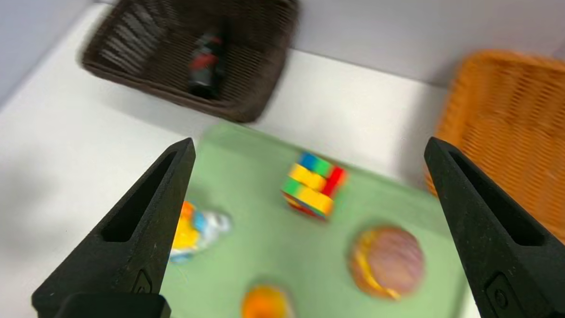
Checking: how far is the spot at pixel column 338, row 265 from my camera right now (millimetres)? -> 361 mm or so.
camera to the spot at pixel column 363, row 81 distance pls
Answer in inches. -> Depth: 18.5 in.
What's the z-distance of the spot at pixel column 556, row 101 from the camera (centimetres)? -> Estimated at 34.9 cm.
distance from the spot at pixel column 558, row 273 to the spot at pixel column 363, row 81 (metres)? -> Somewhere around 0.433 m.
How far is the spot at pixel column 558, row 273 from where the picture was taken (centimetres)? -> Somewhere near 6.5 cm.
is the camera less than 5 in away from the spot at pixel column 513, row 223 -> yes
